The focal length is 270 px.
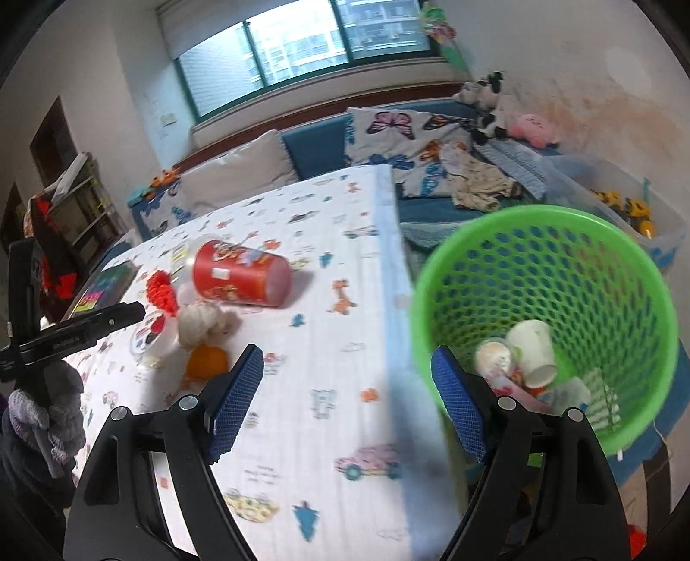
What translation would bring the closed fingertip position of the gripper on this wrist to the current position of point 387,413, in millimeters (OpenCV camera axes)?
(29, 64, 49)

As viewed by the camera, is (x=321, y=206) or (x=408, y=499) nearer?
(x=408, y=499)

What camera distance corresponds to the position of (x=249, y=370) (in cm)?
9.9

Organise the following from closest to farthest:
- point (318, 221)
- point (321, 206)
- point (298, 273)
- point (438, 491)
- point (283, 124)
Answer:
point (438, 491)
point (298, 273)
point (318, 221)
point (321, 206)
point (283, 124)

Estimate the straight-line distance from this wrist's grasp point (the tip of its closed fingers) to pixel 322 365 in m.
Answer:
0.106

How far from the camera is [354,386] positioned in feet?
0.666

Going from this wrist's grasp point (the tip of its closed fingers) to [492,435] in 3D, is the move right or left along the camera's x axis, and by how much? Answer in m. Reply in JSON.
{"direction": "right", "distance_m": 0.043}

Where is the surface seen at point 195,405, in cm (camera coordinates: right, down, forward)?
(-4.9, 4.1, 6.9)

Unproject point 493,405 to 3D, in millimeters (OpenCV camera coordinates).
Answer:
(48, 41, 70)

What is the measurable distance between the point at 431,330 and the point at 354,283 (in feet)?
0.355

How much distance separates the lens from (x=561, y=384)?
23.0 centimetres

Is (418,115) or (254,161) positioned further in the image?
(254,161)

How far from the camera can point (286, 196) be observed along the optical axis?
1.805 ft

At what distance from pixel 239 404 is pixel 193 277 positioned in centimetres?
24.3

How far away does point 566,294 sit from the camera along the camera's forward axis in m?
0.267

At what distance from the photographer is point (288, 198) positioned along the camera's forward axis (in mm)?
539

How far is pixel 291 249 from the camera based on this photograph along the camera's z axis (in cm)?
38.2

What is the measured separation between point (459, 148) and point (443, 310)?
100.4cm

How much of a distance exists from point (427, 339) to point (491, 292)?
0.172 meters

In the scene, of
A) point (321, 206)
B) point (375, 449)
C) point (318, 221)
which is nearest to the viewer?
point (375, 449)

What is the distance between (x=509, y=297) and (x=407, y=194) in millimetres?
794

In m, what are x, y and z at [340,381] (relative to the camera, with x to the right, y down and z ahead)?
(-0.006, 0.085, 0.209)

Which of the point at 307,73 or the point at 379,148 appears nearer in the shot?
the point at 379,148

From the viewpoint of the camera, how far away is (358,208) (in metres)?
0.423

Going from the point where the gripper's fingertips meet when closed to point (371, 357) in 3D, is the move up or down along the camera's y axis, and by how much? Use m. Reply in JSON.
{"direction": "down", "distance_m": 0.031}

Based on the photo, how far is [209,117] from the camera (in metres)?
1.696

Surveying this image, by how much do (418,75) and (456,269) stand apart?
1909 millimetres
